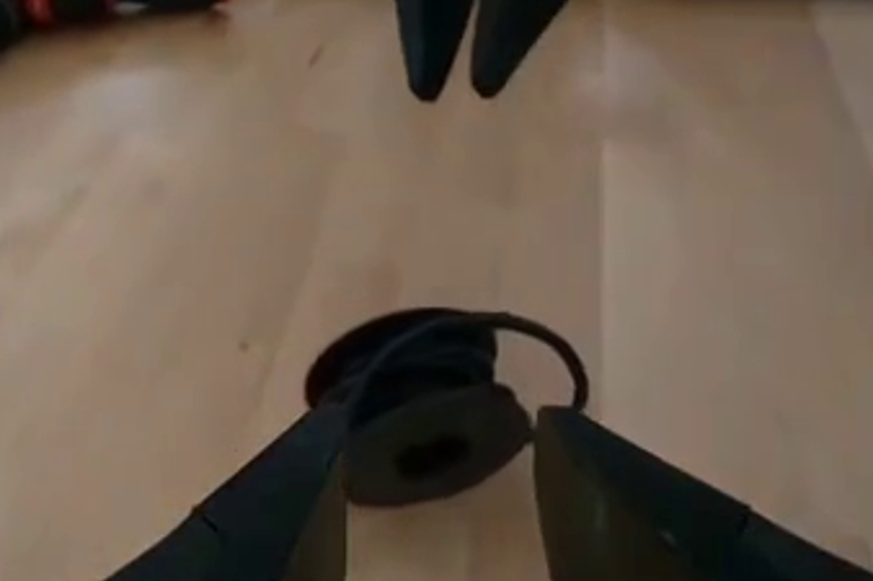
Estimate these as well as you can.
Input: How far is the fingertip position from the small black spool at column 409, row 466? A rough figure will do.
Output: 7 in
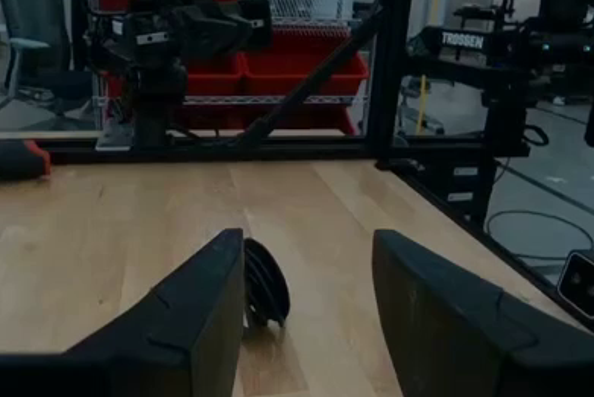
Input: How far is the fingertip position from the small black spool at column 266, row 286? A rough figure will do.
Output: 11 in
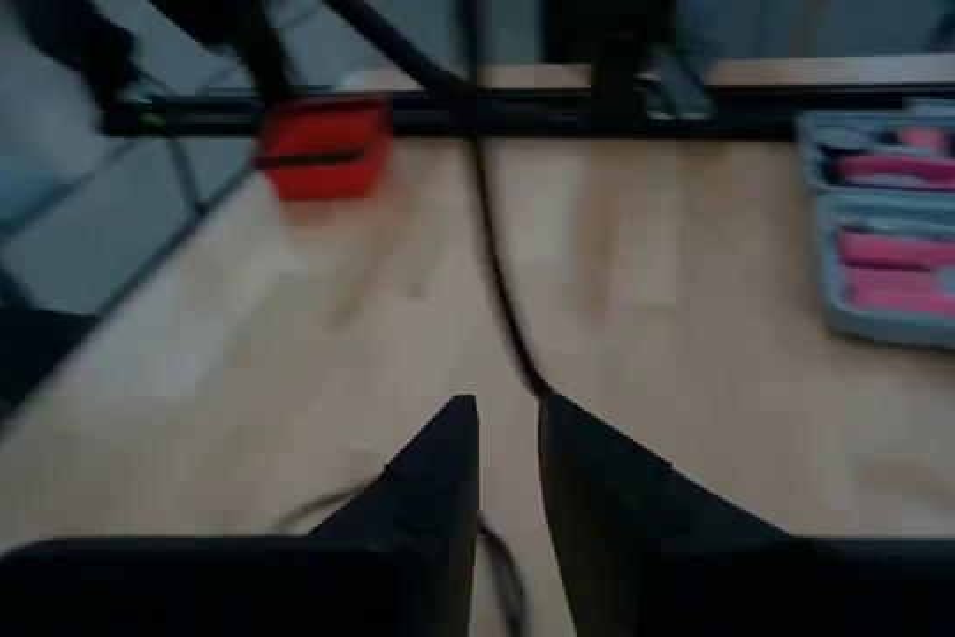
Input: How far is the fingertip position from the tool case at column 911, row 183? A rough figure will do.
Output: 17 in
